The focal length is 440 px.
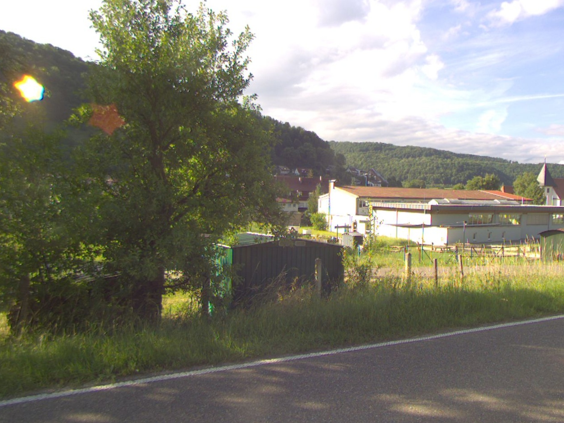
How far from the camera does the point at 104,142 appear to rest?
19.9ft

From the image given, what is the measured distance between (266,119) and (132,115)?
6.74 ft

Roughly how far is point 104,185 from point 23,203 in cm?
108

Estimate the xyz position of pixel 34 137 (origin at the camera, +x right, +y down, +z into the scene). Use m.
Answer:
(-3.32, -0.95, 6.21)

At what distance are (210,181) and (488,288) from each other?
201 inches

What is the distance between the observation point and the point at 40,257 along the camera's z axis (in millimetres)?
6631

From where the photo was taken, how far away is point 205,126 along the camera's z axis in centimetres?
660

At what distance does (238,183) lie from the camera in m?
6.56

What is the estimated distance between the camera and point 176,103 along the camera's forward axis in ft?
20.9

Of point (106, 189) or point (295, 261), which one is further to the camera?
point (295, 261)

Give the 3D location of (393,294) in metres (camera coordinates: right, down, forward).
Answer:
(1.74, 1.25, 6.82)

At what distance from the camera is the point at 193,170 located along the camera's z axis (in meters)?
8.10

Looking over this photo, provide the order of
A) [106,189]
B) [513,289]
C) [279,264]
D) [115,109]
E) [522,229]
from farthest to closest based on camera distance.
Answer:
1. [522,229]
2. [279,264]
3. [513,289]
4. [106,189]
5. [115,109]

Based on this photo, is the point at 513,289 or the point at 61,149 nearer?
the point at 61,149

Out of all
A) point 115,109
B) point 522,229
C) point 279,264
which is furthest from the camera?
point 522,229

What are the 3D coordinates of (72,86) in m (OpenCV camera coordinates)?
(-2.56, -1.47, 5.66)

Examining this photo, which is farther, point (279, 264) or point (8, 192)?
point (279, 264)

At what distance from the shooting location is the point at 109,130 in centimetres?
688

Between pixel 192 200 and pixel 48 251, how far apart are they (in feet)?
7.13

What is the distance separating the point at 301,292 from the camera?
24.3 ft

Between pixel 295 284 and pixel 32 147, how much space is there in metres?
4.41

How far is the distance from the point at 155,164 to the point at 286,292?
313 centimetres

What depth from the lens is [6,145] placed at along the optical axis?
18.9 feet
